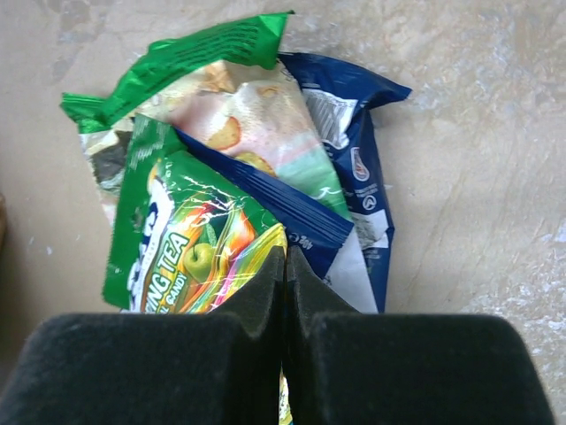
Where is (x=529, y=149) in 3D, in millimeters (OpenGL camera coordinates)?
(125, 35, -179)

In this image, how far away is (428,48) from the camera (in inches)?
7.36

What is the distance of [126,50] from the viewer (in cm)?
24.7

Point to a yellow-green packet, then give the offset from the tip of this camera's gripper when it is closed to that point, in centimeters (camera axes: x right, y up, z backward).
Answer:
(190, 257), offset (-4.7, -0.4, -2.0)

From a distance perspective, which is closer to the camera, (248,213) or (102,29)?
(248,213)

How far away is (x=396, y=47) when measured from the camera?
19.2 centimetres

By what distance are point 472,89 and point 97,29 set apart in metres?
0.26

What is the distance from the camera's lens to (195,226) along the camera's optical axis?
0.17m

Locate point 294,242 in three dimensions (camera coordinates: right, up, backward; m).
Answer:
(0.002, -0.011, -0.160)

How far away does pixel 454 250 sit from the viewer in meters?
0.20

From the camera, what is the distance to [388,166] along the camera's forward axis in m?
0.20

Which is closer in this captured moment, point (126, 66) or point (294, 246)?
point (294, 246)

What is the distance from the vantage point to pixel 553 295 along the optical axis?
0.18m

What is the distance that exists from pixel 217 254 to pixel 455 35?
0.549ft

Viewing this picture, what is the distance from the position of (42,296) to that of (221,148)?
254 mm

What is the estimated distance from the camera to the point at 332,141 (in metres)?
0.17

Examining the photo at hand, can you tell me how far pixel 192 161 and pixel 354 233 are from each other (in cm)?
8.9
